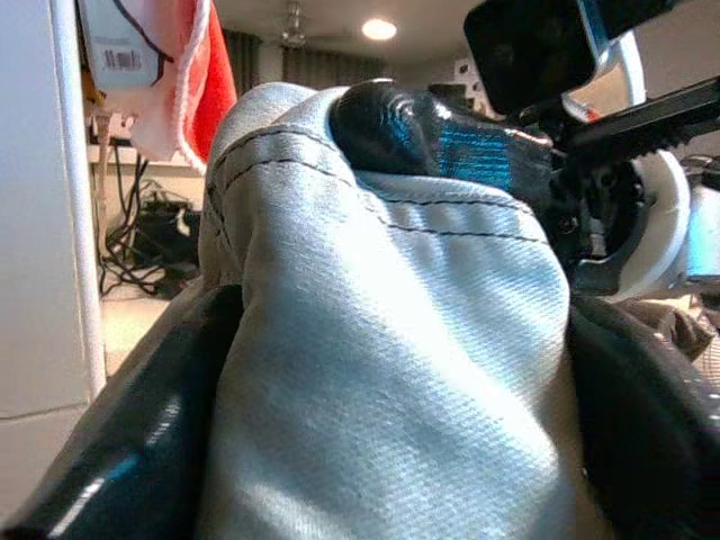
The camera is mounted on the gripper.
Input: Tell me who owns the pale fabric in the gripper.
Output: I can't tell from the photo who owns the fabric.
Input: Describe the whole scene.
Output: A piece of pale, stitched fabric fills the foreground between black gripper fingers, with black and white robotic equipment at the upper right. Behind it is an indoor room with dark curtains, a lit ceiling light and a tangle of dark cables. A red and white cloth hangs at the upper left.
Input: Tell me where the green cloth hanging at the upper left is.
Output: The cloth hanging there is red and white, not green.
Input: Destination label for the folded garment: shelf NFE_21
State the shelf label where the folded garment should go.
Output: Shelf NFE_21
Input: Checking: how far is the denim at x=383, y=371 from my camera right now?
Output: 6.3 centimeters
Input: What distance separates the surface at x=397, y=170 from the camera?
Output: 8.5 centimeters
